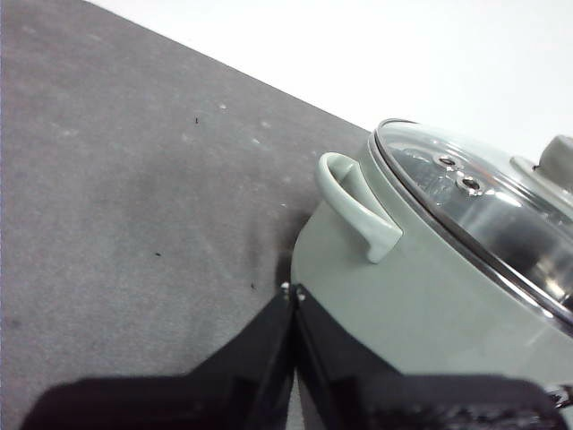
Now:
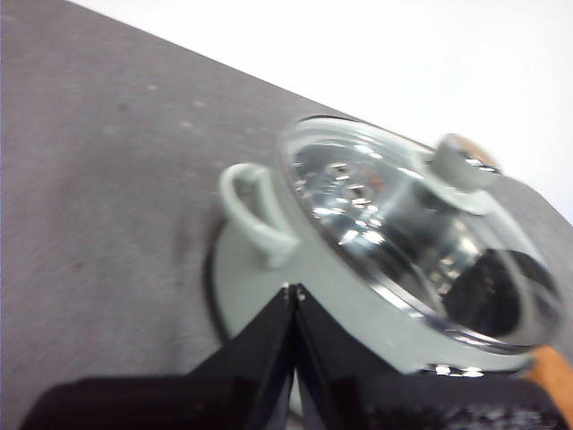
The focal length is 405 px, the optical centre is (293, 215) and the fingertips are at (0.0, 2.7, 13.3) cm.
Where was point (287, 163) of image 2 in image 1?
[386, 153]
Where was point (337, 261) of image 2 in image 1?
[459, 250]
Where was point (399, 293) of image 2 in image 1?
[526, 289]
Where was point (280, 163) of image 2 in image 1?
[377, 154]
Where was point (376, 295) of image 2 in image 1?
[504, 289]
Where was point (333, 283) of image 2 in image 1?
[448, 277]
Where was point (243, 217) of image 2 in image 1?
[346, 198]
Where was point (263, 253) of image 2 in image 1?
[366, 242]
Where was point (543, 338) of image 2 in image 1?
out of view
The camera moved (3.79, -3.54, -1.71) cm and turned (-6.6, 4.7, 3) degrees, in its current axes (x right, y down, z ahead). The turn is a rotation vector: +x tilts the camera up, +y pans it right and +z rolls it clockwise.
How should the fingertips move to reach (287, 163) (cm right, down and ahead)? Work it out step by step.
In image 1: (386, 153)
Lens distortion: small
Corrected for the turn = (386, 153) rotated by (6.6, -4.7, -3) degrees = (349, 101)
Disparity in x = 349 − 287 = 62 px
Pixels from centre = 349 − 293 = 56 px
Depth = (focal length × move right − pixels from centre × move ahead) / disparity = (405 × 3.79 − 56 × (-1.71)) / 62 = (1534.95 − (-95.76)) / 62 = 1630.71 / 62 = 26.3 cm
Right of the camera = (x − centre x) × depth / focal length = (287 − 293) × 26.3 / 405 = -0.4 cm
Down from the camera = (y − centre y) × depth / focal length = (163 − 215) × 26.3 / 405 = -3.4 cm
From the fingertips = (right, down, depth) − fingertips = (-0.4, -3.4, 26.3) − (0.0, 2.7, 13.3) = (-0.4, -6.1, 13.0) cm
Between the fingers? no
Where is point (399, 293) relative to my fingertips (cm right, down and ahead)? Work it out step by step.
In image 1: (526, 289)
Lens distortion: small
Corrected for the turn = (526, 289) rotated by (6.6, -4.7, -3) degrees = (483, 229)
Disparity in x = 483 − 399 = 84 px
Pixels from centre = 483 − 293 = 190 px
Depth = (focal length × move right − pixels from centre × move ahead) / disparity = (405 × 3.79 − 190 × (-1.71)) / 84 = (1534.95 − (-324.9)) / 84 = 1859.85 / 84 = 22.1 cm
Right of the camera = (x − centre x) × depth / focal length = (399 − 293) × 22.1 / 405 = 5.8 cm
Down from the camera = (y − centre y) × depth / focal length = (293 − 215) × 22.1 / 405 = 4.3 cm
From the fingertips = (right, down, depth) − fingertips = (5.8, 4.3, 22.1) − (0.0, 2.7, 13.3) = (5.8, 1.6, 8.8) cm
Between the fingers? no
